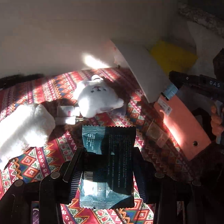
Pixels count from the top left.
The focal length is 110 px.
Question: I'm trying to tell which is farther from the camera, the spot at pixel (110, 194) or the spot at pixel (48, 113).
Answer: the spot at pixel (48, 113)

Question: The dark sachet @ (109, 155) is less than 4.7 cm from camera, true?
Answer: no

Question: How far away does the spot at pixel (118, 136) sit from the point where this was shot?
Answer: approx. 11.1 cm

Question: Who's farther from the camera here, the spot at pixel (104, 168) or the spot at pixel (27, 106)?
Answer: the spot at pixel (27, 106)

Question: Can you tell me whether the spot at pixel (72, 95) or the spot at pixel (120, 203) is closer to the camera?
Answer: the spot at pixel (120, 203)

